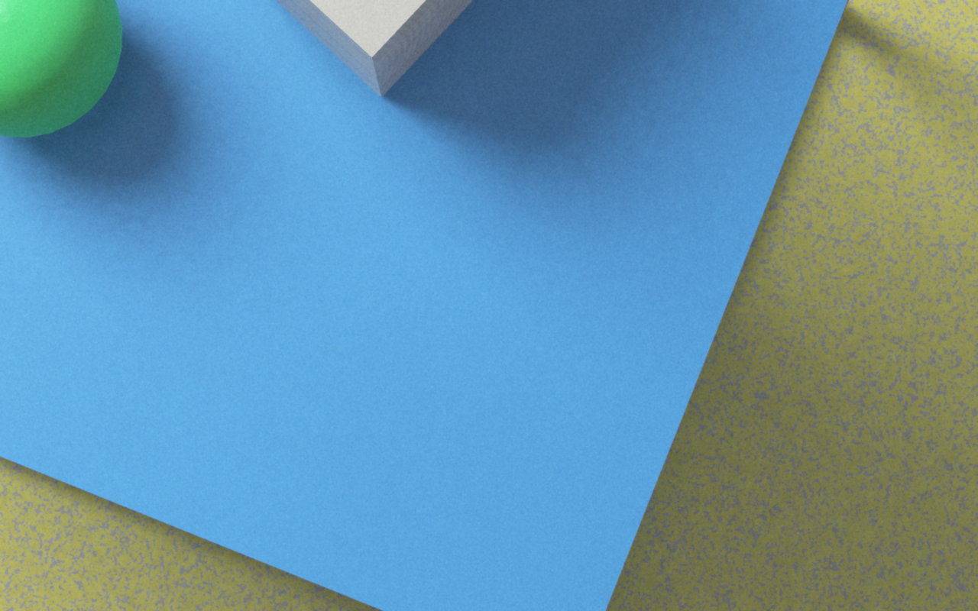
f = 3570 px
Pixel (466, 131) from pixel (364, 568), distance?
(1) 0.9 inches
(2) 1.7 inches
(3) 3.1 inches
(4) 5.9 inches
4
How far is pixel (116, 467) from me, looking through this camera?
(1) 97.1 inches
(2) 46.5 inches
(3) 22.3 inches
2
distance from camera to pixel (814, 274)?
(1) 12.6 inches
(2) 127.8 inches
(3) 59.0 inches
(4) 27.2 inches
3
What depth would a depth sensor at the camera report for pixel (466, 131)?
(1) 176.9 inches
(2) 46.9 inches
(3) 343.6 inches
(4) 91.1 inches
2
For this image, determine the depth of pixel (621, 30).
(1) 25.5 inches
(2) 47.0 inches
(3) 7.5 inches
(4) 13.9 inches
2
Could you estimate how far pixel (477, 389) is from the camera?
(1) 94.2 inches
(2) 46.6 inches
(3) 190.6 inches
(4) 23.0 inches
2
